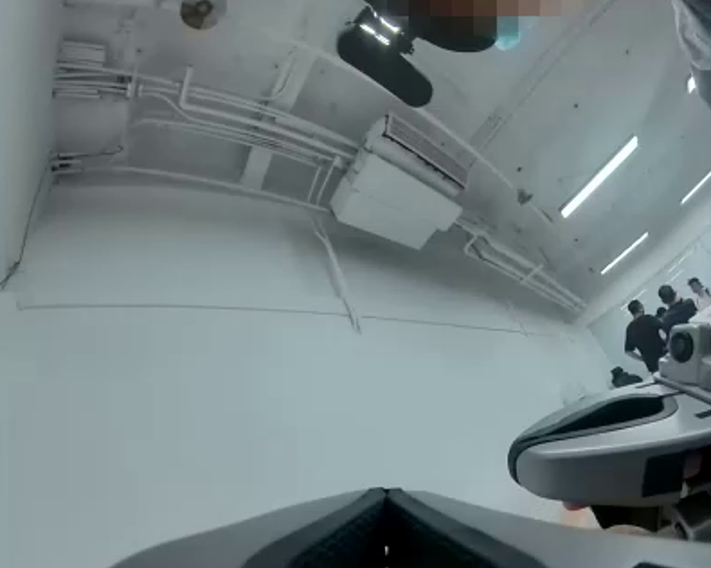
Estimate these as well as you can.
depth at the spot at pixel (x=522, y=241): 4.1 meters.
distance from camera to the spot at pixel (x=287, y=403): 1.0 meters.
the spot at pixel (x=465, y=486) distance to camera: 1.1 meters.
